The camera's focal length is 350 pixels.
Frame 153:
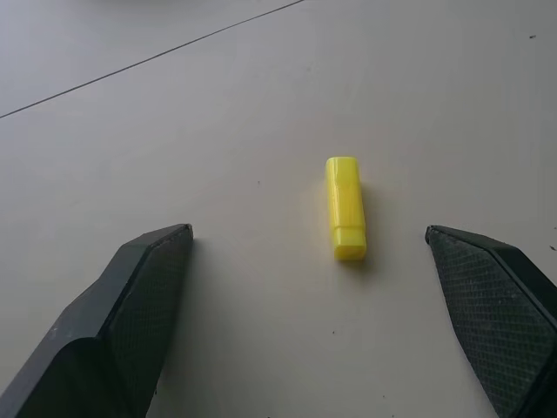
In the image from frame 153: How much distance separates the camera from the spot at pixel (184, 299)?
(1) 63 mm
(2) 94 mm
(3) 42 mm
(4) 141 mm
2
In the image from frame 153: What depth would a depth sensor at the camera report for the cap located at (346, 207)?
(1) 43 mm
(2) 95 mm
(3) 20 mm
2
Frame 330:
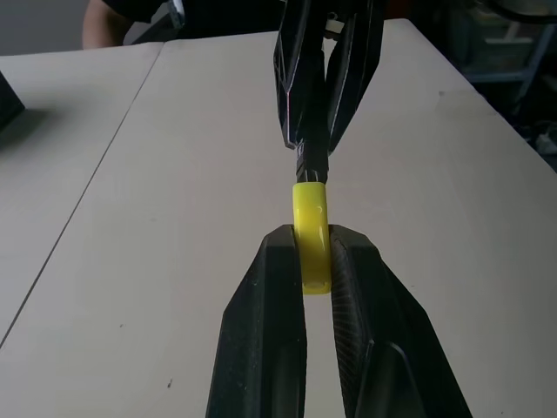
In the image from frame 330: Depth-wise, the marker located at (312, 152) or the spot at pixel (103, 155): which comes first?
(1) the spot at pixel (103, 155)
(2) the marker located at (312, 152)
2
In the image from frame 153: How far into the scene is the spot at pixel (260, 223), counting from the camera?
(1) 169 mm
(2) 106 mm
2
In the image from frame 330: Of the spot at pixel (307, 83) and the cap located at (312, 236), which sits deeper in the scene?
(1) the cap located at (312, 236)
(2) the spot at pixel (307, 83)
2
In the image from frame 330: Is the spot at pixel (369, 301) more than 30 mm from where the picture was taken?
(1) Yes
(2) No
1
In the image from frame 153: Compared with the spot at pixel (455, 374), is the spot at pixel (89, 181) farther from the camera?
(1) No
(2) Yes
2
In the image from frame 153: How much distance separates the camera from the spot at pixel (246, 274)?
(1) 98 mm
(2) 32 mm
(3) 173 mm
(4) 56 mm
1
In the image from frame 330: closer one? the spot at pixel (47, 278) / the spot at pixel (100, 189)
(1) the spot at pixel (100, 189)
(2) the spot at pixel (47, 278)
2
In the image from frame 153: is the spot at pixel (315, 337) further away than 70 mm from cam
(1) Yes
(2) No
1
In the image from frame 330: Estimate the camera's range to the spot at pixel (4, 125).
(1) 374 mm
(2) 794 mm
1
